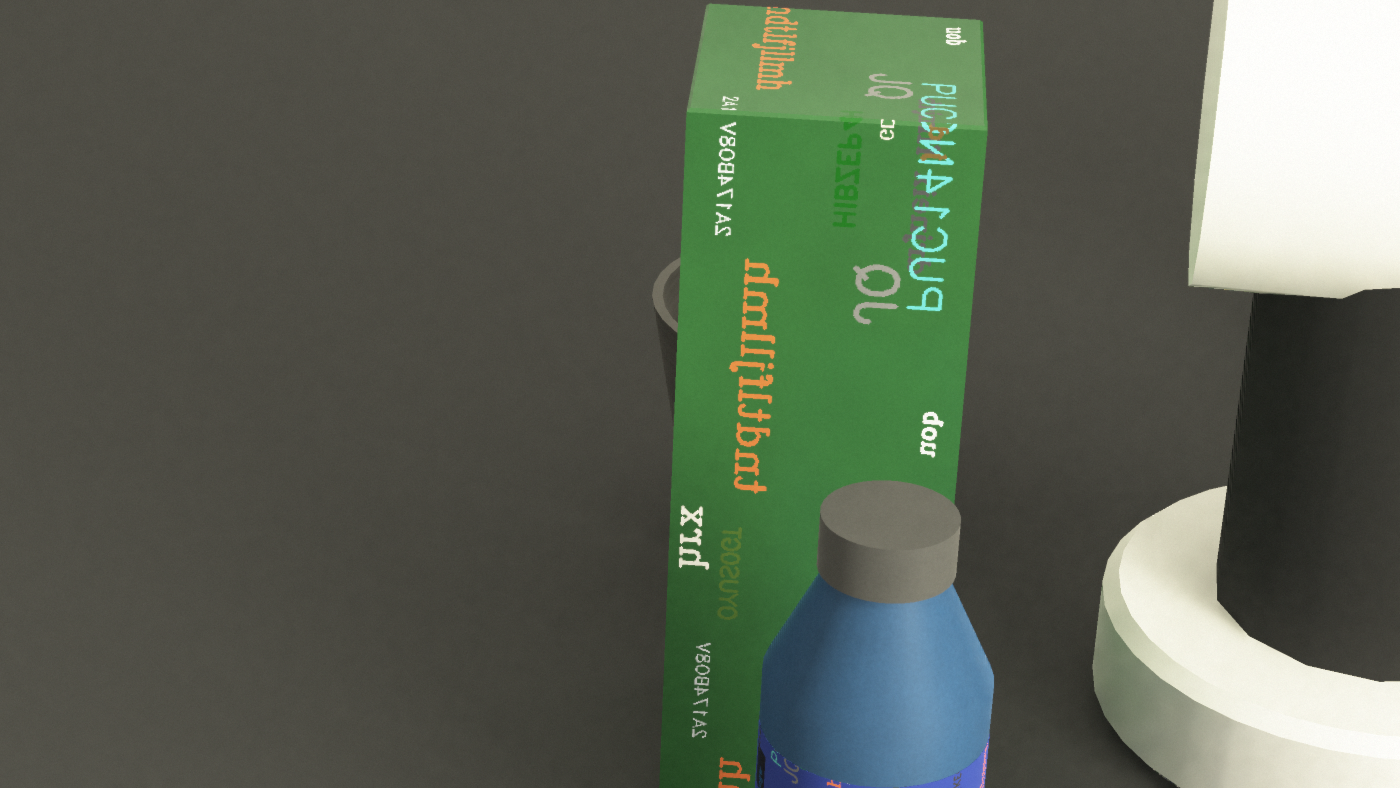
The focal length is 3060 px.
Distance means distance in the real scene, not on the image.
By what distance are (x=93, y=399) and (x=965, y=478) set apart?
27.3cm

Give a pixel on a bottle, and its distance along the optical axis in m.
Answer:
(878, 655), 0.646 m

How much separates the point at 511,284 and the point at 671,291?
175 millimetres

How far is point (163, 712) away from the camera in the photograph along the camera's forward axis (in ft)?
2.641

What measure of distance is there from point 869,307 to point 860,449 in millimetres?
37

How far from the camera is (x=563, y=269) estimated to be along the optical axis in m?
1.058

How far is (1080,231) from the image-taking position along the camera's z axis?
3.623 feet

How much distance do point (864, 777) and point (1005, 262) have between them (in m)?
0.451

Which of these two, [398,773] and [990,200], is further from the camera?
[990,200]

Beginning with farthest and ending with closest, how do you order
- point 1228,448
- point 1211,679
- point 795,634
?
point 1228,448 > point 1211,679 > point 795,634

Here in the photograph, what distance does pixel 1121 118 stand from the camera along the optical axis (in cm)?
120.3

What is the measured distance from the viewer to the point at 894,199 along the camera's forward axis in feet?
2.259

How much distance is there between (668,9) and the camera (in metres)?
1.291

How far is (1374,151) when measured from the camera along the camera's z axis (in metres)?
0.701

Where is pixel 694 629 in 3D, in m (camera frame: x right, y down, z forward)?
(-0.001, 0.057, 0.744)

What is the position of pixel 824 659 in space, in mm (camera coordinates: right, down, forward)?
(26, 56, 650)

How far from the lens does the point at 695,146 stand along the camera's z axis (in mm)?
686

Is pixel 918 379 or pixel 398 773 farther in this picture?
pixel 398 773
